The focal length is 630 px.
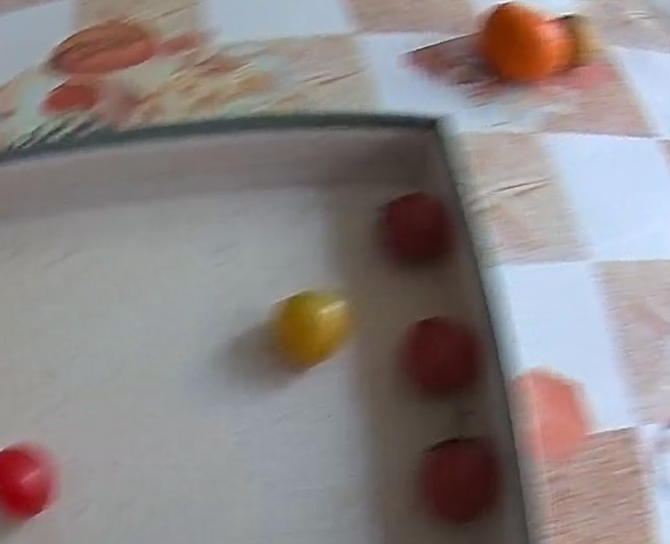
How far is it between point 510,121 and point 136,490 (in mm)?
209

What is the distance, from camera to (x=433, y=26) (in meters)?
0.292

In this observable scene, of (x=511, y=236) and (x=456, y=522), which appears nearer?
(x=456, y=522)

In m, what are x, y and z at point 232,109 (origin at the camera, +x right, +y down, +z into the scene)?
(-0.040, -0.069, 0.256)

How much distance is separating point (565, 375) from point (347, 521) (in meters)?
0.092

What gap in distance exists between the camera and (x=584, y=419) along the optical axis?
0.201 metres

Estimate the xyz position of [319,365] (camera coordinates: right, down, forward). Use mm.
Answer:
(-5, 30, 199)

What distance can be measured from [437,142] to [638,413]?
11.6 cm

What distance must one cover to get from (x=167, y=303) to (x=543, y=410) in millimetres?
131

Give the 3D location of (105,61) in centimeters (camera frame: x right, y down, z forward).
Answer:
(-10.1, -10.2, 27.1)

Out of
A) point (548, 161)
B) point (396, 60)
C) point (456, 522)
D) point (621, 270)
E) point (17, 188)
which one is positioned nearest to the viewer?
point (456, 522)

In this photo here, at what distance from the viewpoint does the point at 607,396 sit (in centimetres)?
20.5

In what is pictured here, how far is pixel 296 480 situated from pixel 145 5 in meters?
0.243

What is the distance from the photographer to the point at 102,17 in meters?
0.288

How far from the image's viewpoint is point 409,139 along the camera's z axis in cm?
21.9

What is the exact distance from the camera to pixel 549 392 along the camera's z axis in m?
0.204

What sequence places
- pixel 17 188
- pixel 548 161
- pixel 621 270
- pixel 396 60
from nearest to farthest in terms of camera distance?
1. pixel 17 188
2. pixel 621 270
3. pixel 548 161
4. pixel 396 60

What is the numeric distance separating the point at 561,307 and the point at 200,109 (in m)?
0.161

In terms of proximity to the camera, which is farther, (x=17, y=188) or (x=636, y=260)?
(x=636, y=260)

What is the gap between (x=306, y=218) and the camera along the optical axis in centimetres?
22.7

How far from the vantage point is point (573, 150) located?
0.852ft

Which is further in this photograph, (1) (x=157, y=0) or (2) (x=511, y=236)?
(1) (x=157, y=0)

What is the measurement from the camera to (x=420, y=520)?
6.94 inches
